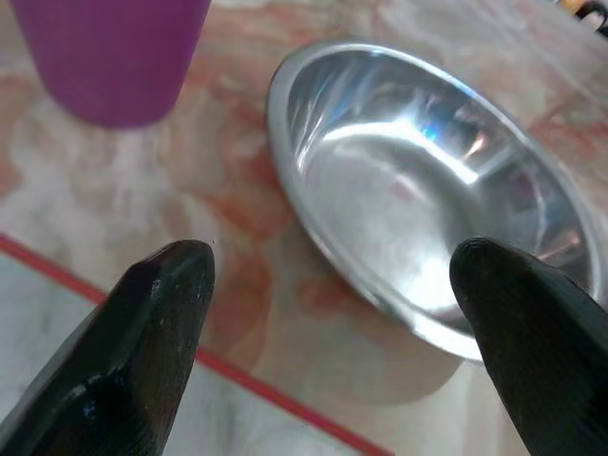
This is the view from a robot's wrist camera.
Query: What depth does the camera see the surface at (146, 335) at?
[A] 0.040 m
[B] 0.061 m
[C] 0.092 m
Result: [B] 0.061 m
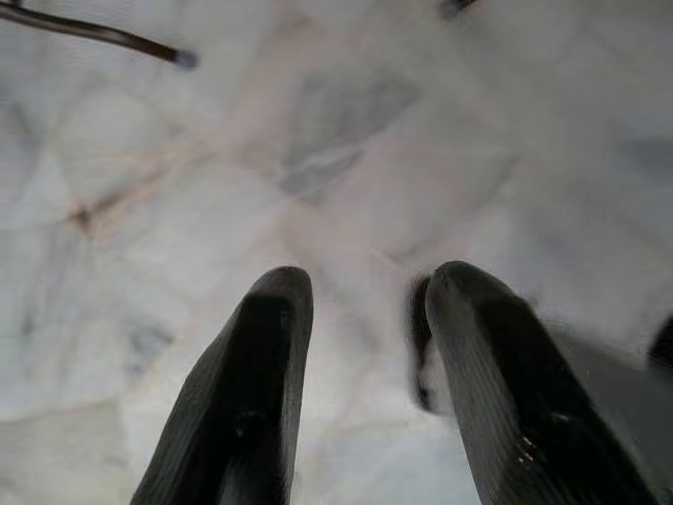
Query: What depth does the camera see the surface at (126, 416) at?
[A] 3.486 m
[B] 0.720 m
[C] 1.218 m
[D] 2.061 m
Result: [B] 0.720 m
